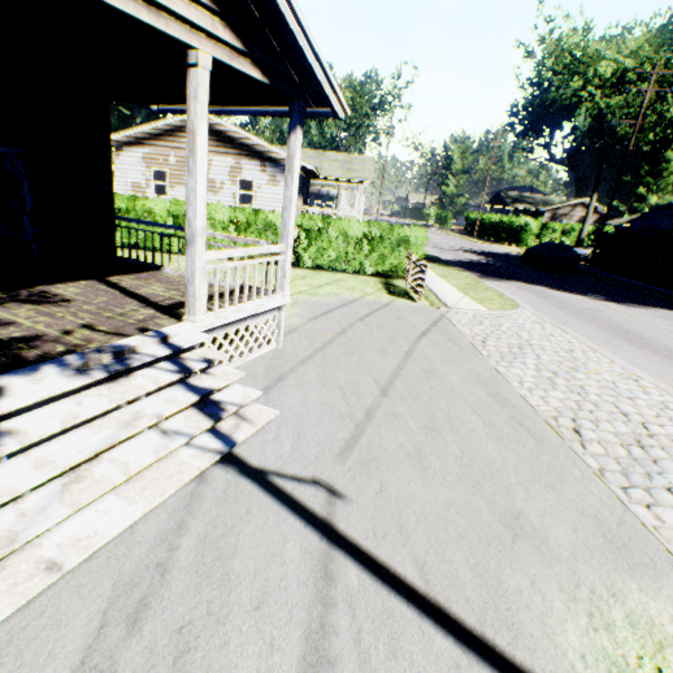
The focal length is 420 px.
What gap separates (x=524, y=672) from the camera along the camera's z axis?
300 centimetres

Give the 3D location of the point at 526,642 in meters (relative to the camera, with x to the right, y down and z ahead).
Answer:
(1.44, 2.34, 3.23)

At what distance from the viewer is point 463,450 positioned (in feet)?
18.8

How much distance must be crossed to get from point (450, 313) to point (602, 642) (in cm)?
1049

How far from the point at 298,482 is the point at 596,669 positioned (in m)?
2.87

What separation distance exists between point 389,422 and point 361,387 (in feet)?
3.81

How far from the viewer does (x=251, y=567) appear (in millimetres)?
3463

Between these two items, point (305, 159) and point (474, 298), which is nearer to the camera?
point (474, 298)

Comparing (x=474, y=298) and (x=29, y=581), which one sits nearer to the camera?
(x=29, y=581)

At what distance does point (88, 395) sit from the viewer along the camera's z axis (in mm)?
4231

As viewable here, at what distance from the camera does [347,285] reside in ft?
51.6

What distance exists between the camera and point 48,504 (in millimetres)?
3272

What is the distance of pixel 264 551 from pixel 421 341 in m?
7.32

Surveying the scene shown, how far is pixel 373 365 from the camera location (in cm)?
827

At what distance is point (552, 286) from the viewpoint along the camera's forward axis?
21.6 meters

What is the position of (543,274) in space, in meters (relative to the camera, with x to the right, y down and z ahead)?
(12.30, -3.66, 25.86)

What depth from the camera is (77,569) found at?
10.4 feet

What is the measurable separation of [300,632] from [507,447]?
401 centimetres

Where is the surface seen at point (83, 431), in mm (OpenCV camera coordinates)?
(-2516, 951, 3950)

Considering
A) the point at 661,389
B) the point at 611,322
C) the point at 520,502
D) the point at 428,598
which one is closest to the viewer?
the point at 428,598

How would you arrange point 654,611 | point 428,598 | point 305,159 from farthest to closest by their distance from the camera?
1. point 305,159
2. point 654,611
3. point 428,598

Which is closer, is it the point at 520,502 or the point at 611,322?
the point at 520,502

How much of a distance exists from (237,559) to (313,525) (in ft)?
2.69
